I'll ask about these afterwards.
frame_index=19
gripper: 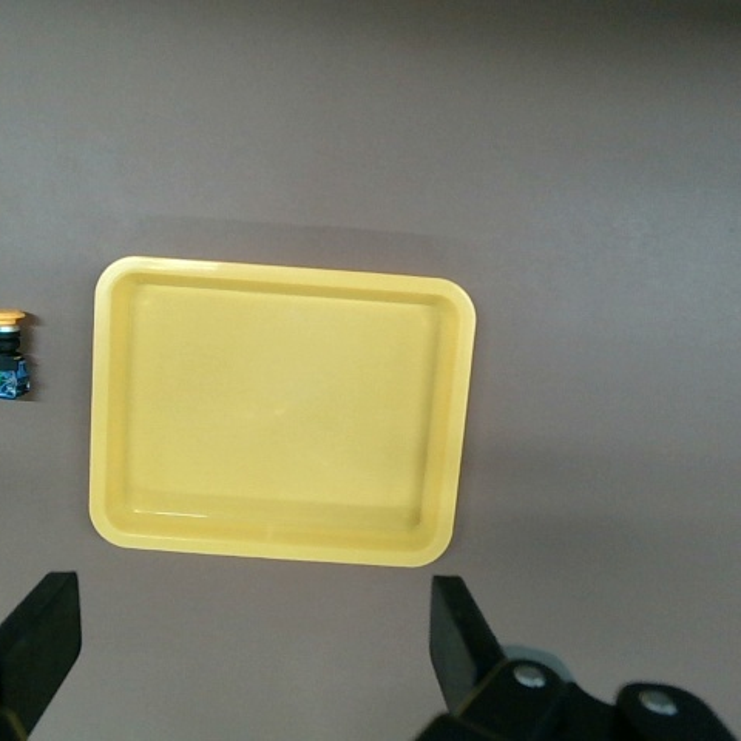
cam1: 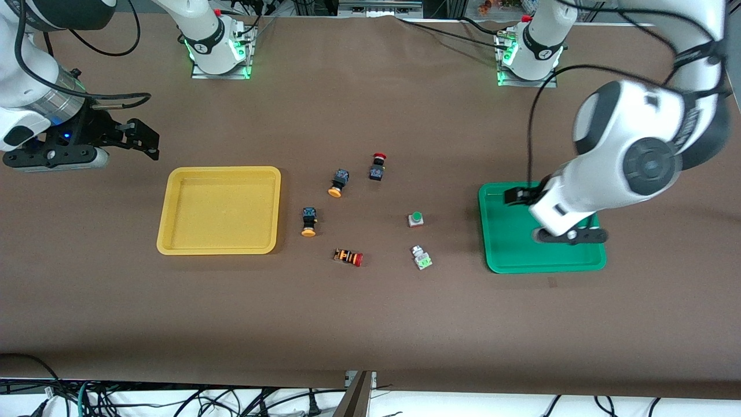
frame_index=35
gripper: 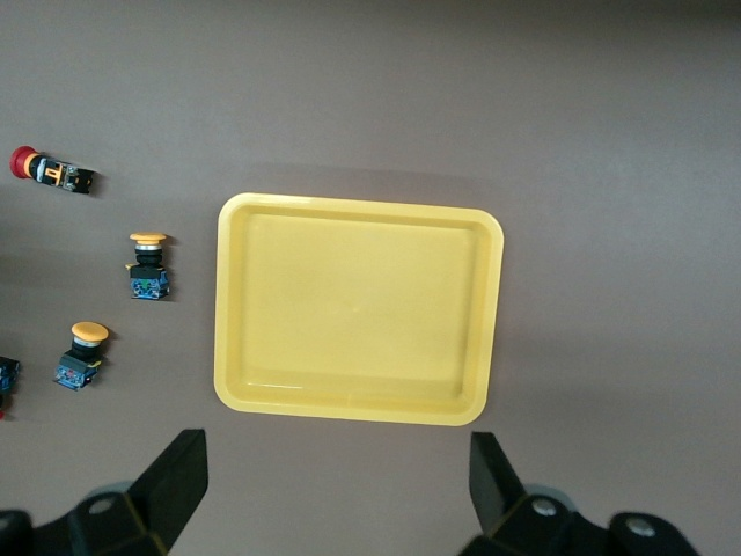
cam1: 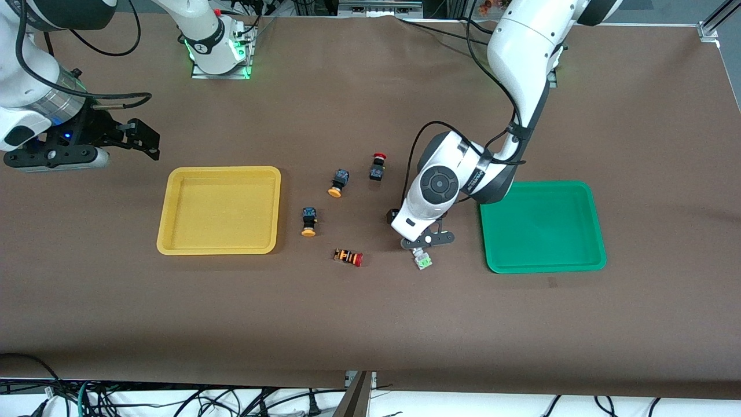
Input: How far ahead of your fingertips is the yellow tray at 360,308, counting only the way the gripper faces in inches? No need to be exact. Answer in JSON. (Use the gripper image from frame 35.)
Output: {"answer_in": 16}
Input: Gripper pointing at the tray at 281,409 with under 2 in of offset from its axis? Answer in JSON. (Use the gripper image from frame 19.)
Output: {"answer": true}
